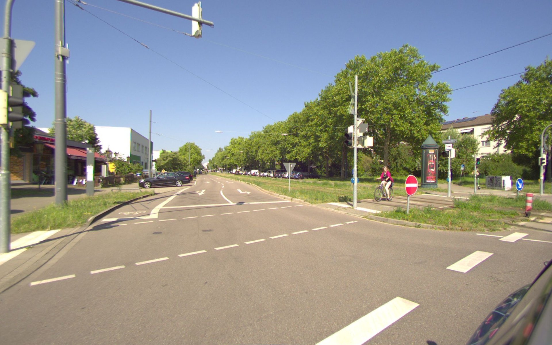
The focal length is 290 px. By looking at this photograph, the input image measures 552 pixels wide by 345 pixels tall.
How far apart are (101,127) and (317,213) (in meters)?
55.8

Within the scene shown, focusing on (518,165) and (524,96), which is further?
(518,165)

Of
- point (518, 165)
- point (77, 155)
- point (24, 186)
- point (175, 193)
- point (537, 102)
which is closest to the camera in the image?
point (175, 193)

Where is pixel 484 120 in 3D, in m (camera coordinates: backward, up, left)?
(-66.23, 10.87, -49.29)

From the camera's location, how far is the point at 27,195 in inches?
646

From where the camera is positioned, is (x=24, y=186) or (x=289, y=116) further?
(x=289, y=116)

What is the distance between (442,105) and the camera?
32.3 meters

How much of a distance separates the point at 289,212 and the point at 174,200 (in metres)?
7.34

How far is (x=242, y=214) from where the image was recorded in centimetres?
971

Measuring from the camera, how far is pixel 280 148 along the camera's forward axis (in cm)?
6862

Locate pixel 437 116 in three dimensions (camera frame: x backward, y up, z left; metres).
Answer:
(-34.33, 6.17, -19.82)

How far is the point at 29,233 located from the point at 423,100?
3740cm

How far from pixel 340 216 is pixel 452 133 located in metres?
47.7

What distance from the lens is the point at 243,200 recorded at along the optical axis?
1435 centimetres

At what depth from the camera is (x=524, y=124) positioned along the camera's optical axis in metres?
30.2

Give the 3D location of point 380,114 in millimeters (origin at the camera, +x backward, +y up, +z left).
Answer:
(-31527, 5813, -11908)

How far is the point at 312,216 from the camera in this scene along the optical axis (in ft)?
30.1

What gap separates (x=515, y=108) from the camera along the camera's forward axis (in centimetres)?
2997

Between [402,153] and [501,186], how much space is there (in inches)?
1053

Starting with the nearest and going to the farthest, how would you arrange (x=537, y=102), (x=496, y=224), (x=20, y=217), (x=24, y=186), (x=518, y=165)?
(x=496, y=224) < (x=20, y=217) < (x=24, y=186) < (x=537, y=102) < (x=518, y=165)

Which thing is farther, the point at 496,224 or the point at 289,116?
the point at 289,116

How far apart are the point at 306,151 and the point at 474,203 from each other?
42.2 m

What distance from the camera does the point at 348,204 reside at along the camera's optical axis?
1198cm
